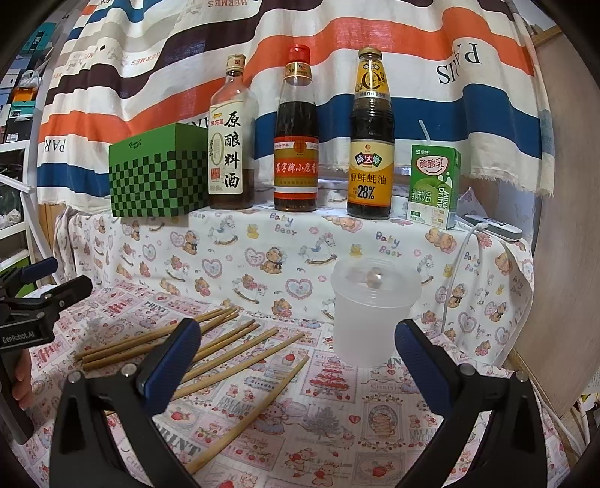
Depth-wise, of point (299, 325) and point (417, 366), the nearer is point (417, 366).
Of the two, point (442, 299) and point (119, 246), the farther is point (119, 246).
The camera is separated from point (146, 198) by 28.5 cm.
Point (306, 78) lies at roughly 25.4 cm from the camera.
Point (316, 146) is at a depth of 28.8 cm.
